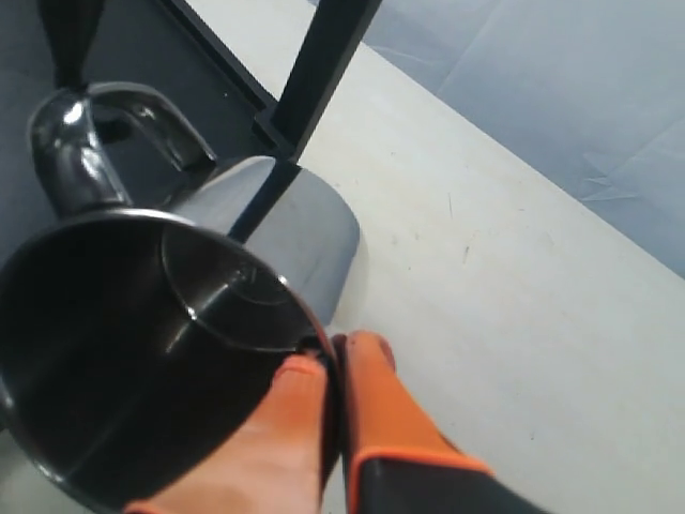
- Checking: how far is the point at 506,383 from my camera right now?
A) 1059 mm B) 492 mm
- B) 492 mm
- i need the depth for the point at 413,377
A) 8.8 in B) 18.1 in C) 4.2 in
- B) 18.1 in
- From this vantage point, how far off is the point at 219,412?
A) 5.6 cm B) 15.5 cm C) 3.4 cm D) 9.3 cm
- B) 15.5 cm
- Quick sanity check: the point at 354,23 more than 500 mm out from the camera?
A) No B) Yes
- A) No
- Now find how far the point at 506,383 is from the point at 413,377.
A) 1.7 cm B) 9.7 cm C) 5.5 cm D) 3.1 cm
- B) 9.7 cm
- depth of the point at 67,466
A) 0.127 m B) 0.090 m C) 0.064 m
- A) 0.127 m
